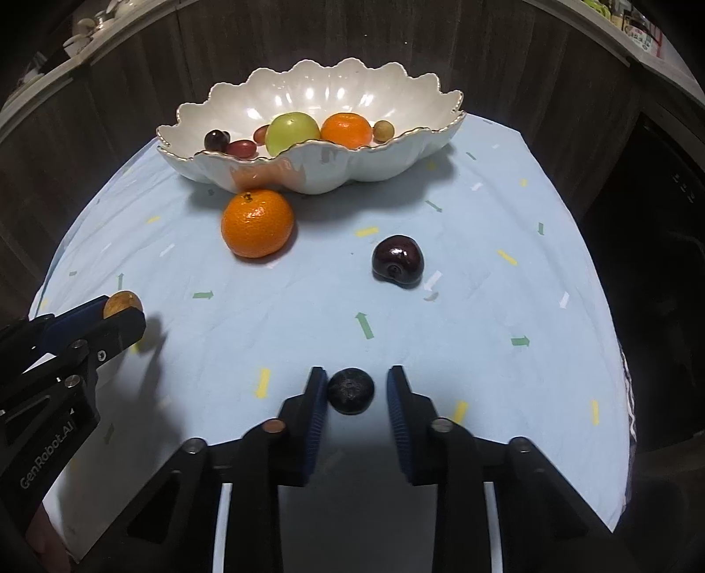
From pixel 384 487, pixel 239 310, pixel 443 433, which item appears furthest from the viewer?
pixel 239 310

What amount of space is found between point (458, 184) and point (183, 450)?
25.0 centimetres

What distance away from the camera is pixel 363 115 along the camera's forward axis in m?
0.270

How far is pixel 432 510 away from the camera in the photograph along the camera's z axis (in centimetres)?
9.4

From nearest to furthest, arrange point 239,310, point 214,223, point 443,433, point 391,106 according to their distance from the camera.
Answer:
point 443,433, point 239,310, point 214,223, point 391,106

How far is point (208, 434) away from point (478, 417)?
134 millimetres

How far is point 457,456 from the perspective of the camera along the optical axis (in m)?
0.063

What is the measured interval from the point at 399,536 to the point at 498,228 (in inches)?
8.02

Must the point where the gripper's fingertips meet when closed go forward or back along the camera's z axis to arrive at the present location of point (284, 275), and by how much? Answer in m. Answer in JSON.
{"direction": "forward", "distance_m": 0.031}

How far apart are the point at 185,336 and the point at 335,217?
126 millimetres

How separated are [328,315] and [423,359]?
56mm

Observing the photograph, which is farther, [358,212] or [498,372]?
[358,212]

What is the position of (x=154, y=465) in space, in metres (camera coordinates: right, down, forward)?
(-0.109, 0.087, 0.097)

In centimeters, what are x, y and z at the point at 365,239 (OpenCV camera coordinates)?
(0.6, -4.2, 17.4)

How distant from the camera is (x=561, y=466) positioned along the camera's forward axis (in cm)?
9.6

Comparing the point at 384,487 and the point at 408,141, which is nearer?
the point at 384,487

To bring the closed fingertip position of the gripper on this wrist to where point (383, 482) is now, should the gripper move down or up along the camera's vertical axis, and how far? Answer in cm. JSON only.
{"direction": "down", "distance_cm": 4.3}

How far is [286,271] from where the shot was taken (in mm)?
162

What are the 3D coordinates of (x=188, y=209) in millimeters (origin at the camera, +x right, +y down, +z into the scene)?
(-146, -82, 194)

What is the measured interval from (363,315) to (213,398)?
92 mm

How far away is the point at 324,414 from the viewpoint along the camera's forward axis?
4.46 inches

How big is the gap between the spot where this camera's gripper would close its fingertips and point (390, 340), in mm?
26

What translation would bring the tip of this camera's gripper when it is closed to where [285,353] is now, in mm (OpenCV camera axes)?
(-37, -11, 6)

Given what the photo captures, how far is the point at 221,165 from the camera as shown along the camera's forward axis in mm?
131

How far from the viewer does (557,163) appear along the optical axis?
1.488ft

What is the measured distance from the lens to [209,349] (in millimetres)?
134

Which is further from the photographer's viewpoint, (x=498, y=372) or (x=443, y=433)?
(x=498, y=372)
